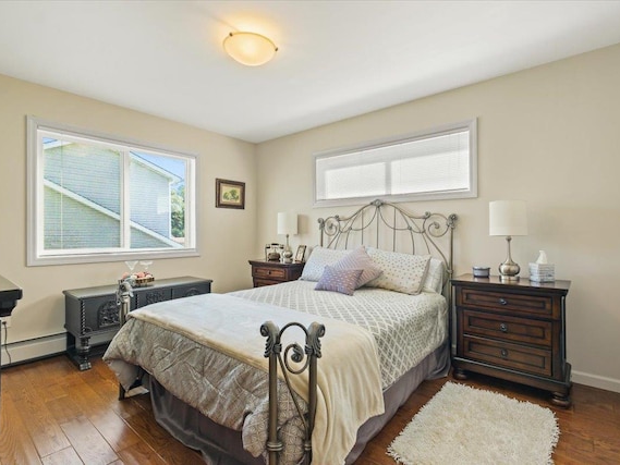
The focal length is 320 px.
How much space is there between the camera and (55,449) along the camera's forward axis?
185cm

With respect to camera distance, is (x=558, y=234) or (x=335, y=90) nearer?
(x=558, y=234)

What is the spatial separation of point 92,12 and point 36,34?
0.60 meters

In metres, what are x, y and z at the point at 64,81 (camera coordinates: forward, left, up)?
(3.10, 2.30, 1.42)

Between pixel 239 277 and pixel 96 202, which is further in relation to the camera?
pixel 239 277

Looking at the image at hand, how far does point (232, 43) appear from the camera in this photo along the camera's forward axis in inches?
89.1

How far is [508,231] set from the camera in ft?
7.97

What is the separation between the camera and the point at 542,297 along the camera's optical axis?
222 centimetres

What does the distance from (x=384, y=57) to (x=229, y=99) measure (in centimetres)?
171

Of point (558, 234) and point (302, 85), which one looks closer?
point (558, 234)

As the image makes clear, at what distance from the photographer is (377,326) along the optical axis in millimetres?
1942

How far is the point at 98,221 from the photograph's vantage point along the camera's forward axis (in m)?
3.70

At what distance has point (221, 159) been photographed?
186 inches

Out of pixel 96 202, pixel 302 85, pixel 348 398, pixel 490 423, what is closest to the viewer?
pixel 348 398

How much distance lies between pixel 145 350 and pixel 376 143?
9.89ft

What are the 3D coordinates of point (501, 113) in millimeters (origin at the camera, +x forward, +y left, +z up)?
(2857, -1749, 1081)

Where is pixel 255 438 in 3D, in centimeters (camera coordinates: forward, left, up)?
(125, 21, -80)

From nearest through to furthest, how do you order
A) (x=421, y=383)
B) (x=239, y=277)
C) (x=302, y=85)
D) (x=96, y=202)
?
(x=421, y=383) → (x=302, y=85) → (x=96, y=202) → (x=239, y=277)

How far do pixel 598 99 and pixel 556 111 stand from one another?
270 millimetres

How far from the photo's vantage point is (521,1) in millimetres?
1960

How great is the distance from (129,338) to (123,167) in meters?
2.44

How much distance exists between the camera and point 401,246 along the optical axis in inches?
137

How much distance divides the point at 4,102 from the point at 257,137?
2706mm
